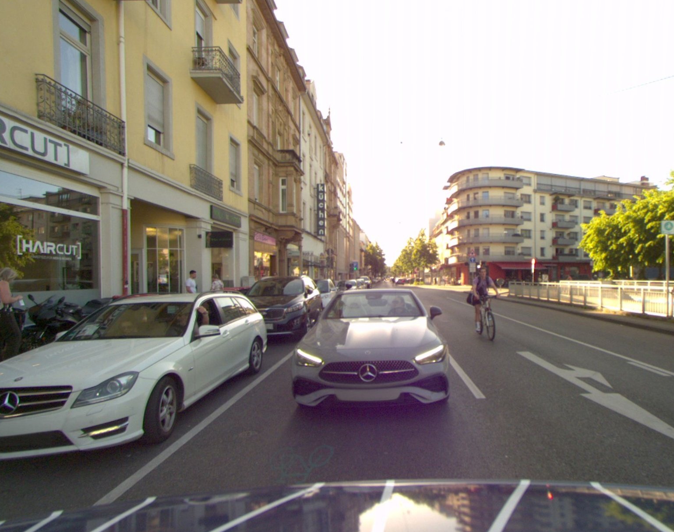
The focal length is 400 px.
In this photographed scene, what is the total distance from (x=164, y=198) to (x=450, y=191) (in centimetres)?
5970

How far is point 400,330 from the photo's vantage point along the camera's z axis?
17.2 ft

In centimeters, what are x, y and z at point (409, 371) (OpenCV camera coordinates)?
(79, 113, 414)

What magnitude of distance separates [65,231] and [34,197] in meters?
1.49

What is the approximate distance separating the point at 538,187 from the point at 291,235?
51.6 metres

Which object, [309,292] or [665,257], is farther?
[665,257]

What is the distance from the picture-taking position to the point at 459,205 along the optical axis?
61.0m

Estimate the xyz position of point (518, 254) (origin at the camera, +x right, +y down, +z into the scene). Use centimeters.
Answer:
(2791, -169, 5775)

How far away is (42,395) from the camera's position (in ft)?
12.1

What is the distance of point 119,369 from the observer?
4190 millimetres

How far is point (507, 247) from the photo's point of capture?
5914 centimetres

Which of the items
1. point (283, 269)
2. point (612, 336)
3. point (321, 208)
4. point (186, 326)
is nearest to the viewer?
point (186, 326)

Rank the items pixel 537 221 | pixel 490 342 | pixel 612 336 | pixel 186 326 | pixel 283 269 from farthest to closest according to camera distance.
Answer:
pixel 537 221 > pixel 283 269 > pixel 612 336 > pixel 490 342 > pixel 186 326

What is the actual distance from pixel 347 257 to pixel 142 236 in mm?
51023

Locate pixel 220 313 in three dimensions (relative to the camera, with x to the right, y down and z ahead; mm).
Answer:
(-1623, 698, 6012)

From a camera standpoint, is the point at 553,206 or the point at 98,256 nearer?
the point at 98,256

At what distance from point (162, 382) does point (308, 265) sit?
93.7 ft

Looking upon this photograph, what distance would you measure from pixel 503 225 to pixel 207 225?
52934 mm

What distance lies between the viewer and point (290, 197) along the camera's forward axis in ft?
80.4

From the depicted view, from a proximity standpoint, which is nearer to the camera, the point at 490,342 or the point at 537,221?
the point at 490,342

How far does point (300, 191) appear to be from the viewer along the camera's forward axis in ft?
86.3

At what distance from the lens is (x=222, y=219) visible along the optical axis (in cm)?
1656

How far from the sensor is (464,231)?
61.6 m
